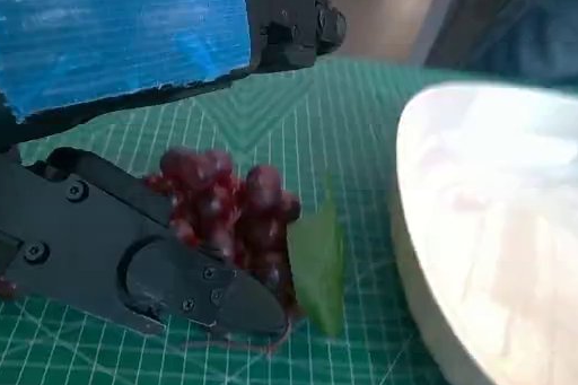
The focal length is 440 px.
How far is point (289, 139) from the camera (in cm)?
32.7
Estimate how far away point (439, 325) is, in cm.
18.0
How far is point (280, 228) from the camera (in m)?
0.21
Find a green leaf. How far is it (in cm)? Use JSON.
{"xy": [316, 245], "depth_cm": 19.4}
